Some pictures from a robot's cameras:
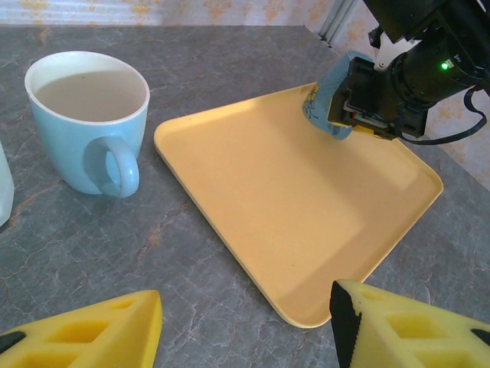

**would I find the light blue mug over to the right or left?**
Left

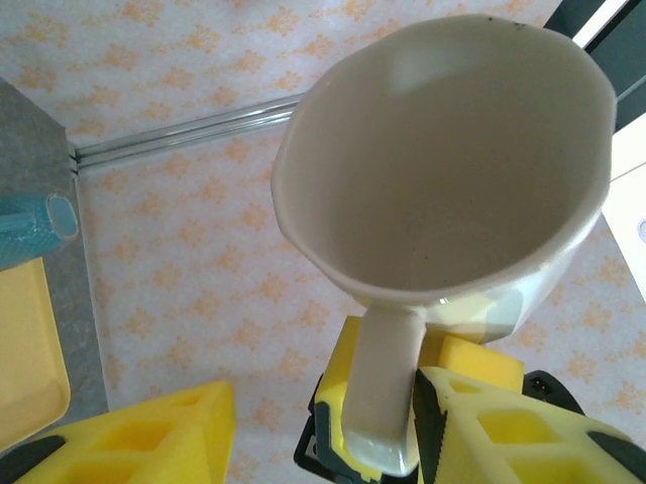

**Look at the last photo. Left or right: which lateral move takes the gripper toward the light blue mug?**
Left

